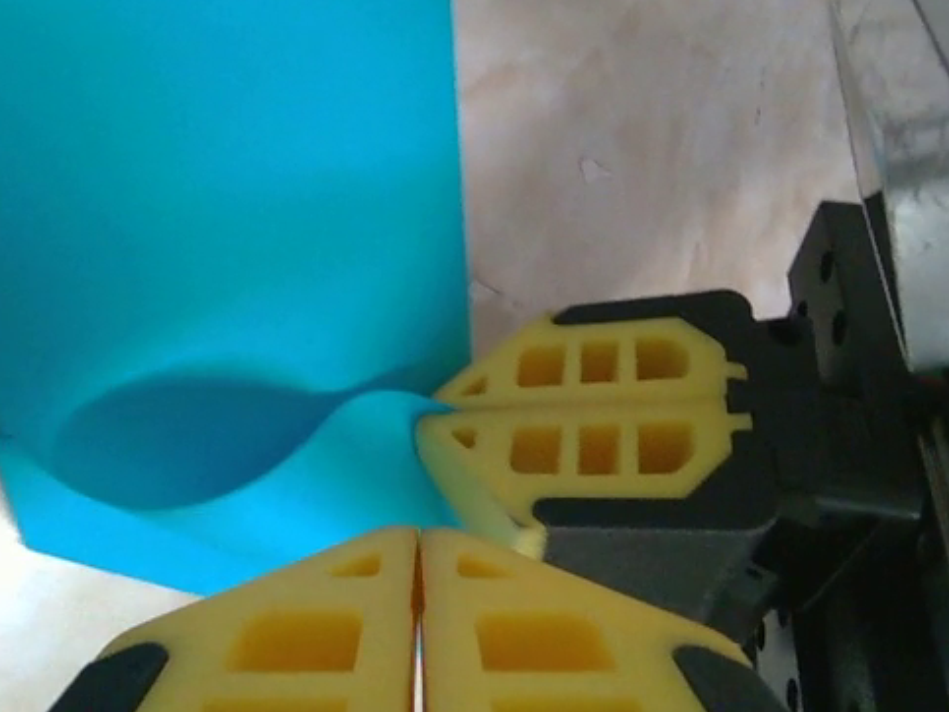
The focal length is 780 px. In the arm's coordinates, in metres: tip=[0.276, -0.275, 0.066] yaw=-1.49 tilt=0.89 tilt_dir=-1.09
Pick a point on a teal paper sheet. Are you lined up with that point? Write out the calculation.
Teal paper sheet: pixel (148, 36)
Spot straight below the gripper: (200, 465)
Offset right in the picture ≈ -0.005 m
Offset up in the picture ≈ 0.067 m
Picture right, in the arm's axes = (cos(yaw), sin(yaw)) = (cos(-1.49), sin(-1.49)) = (0.081, -0.997)
Picture up, in the arm's axes = (-sin(yaw), cos(yaw)) = (0.997, 0.081)
Move = offset right × picture right + offset up × picture up = -0.005 × (0.081, -0.997) + 0.067 × (0.997, 0.081) = (0.066, 0.010) m
New position = tip + move = (0.276, -0.275) + (0.066, 0.010) = (0.342, -0.265) m
Length of the move = √(0.066² + 0.010²) = 0.067 m
Lined up (within 0.02 m)? 0.067 ≥ 0.02, so no
